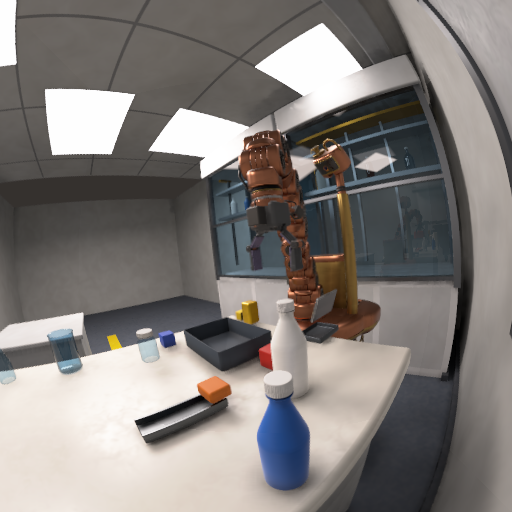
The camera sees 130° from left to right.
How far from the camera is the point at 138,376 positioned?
48.7 centimetres

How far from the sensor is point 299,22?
1075 mm

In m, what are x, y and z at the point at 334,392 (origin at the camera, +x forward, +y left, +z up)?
(0.376, -0.157, -0.273)

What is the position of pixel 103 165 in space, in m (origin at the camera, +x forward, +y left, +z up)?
(3.119, 2.684, 1.593)

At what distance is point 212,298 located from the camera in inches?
216.65

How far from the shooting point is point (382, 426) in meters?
1.014

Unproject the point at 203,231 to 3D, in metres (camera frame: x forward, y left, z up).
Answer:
(5.456, 1.298, 0.606)

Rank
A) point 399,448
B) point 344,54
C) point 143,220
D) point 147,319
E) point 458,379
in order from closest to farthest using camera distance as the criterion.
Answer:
point 399,448
point 458,379
point 344,54
point 147,319
point 143,220

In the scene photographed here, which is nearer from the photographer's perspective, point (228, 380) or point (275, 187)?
point (275, 187)

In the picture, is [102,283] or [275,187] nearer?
[275,187]

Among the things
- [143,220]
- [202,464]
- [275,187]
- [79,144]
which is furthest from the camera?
[143,220]

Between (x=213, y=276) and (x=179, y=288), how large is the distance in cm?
199.3

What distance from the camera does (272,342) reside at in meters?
0.399

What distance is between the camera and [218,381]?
1.294 ft

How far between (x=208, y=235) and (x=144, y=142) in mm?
2832

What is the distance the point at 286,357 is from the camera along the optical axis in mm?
375

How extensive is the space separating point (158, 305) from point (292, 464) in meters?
6.081

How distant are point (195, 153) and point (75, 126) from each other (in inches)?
82.89

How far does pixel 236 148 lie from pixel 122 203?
4.558m

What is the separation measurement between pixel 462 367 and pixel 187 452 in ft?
6.521

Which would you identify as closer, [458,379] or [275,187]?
[275,187]

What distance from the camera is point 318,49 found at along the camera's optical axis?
4.540 ft

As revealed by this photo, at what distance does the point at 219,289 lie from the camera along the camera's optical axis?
11.316ft
